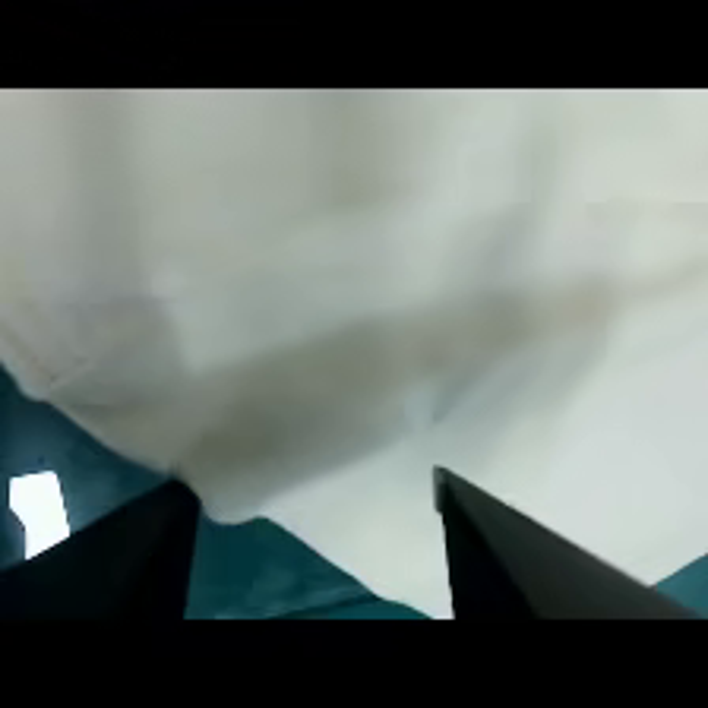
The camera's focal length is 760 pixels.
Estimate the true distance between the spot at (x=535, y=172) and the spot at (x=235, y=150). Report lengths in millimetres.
Approximately 55 millimetres

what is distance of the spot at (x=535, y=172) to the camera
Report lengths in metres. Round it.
Approximately 0.14 metres

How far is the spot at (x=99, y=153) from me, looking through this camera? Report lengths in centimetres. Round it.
Approximately 11 centimetres

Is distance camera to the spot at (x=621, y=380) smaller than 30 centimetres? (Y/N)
Y

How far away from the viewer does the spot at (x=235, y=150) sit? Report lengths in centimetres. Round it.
Approximately 12 centimetres

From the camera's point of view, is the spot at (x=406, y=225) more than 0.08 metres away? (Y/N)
Y

